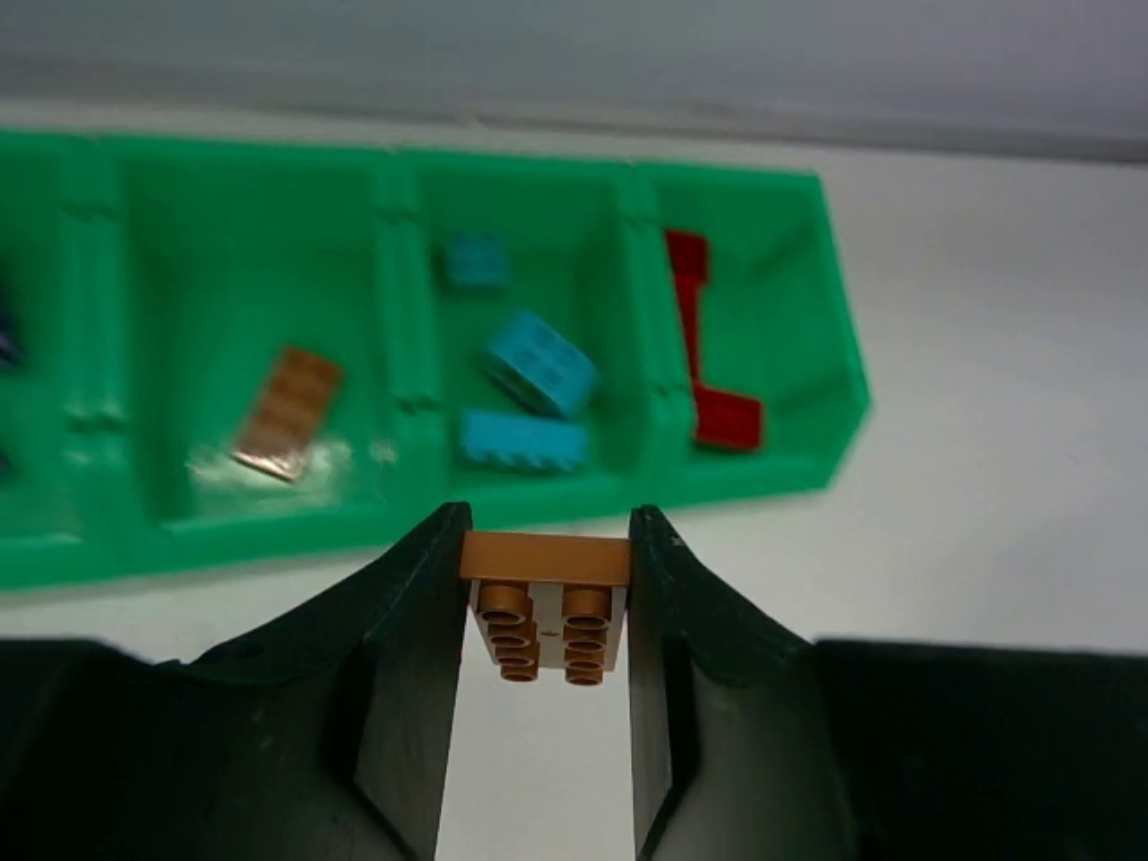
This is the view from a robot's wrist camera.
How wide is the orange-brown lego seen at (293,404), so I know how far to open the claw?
31 mm.
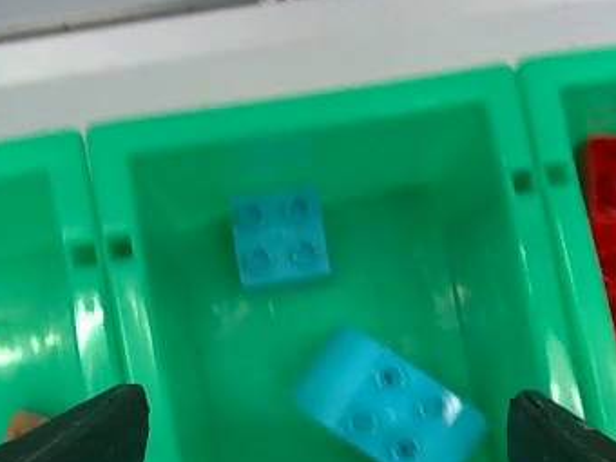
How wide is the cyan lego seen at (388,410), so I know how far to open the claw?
31 mm.
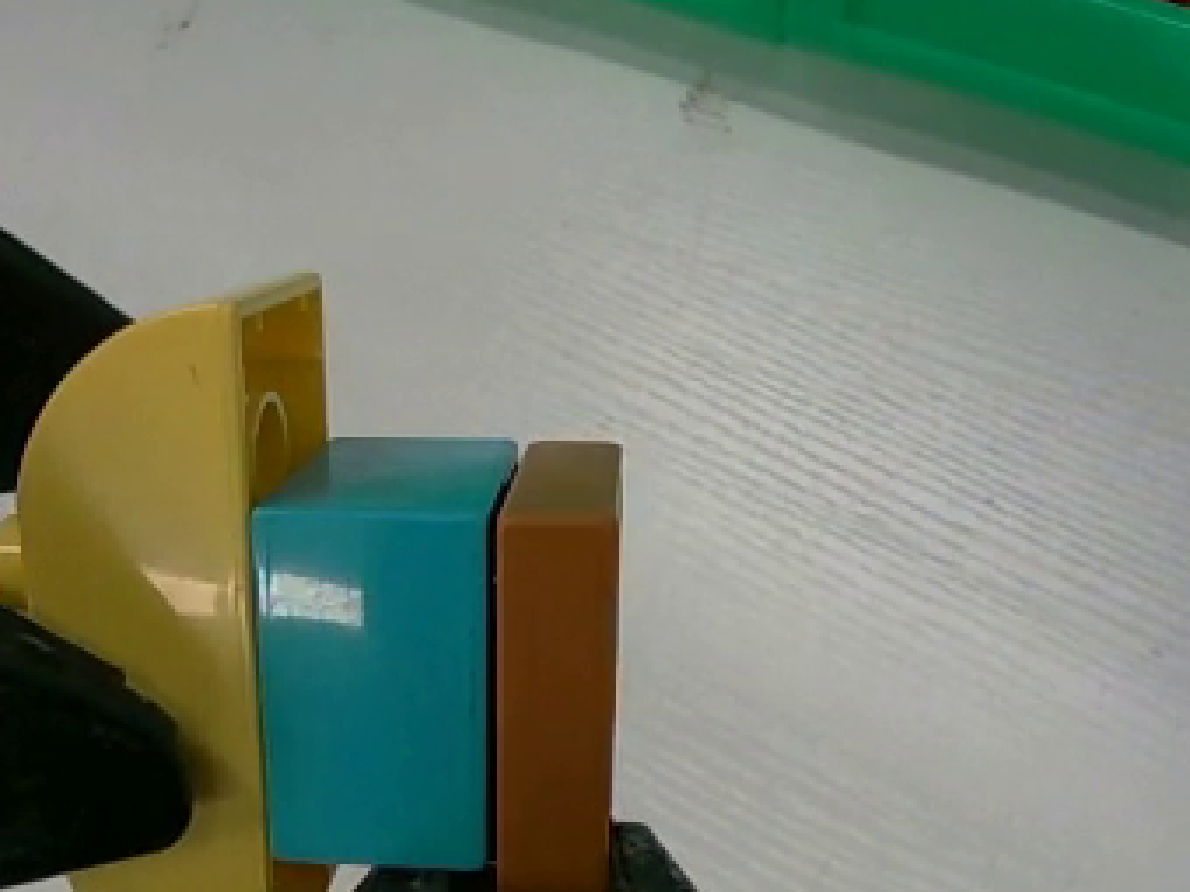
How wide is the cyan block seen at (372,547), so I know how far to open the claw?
19 mm.
